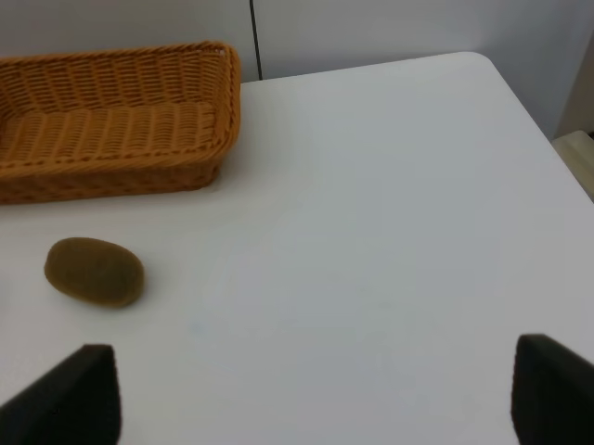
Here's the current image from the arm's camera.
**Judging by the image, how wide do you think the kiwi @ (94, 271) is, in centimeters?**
My estimate is 4.9 cm.

